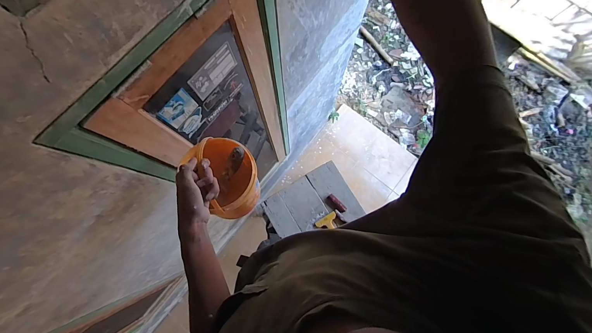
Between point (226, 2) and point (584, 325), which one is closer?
point (584, 325)

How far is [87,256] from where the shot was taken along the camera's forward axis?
638 millimetres

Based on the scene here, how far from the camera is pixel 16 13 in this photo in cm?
26.1

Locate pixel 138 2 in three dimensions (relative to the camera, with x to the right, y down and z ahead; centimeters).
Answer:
(-20.8, -21.7, 35.1)

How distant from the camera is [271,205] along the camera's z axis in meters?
1.19

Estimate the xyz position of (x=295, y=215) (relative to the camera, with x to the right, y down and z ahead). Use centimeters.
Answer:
(-0.4, 22.0, 117.6)

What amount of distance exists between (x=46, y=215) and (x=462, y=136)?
2.079 ft

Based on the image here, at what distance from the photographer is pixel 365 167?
2.26 metres

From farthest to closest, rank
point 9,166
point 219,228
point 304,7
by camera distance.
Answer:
point 219,228 > point 304,7 > point 9,166

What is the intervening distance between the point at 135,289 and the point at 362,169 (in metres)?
1.78

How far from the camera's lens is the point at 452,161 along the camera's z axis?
0.26 m

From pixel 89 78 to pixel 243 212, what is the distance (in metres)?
0.40

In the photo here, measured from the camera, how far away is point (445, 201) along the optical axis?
10.21 inches

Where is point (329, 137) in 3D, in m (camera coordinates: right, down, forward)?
(0.299, -0.255, 2.337)

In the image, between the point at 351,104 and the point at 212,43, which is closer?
the point at 212,43

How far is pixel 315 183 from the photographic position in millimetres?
1210

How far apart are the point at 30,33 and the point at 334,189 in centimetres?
105.5

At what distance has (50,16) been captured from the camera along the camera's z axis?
28.3 centimetres

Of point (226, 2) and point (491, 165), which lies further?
point (226, 2)

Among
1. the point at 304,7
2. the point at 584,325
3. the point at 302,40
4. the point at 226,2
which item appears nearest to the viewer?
the point at 584,325

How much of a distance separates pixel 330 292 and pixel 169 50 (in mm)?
454

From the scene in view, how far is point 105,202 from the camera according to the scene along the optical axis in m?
0.57

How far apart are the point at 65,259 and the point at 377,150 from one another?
2.12 m
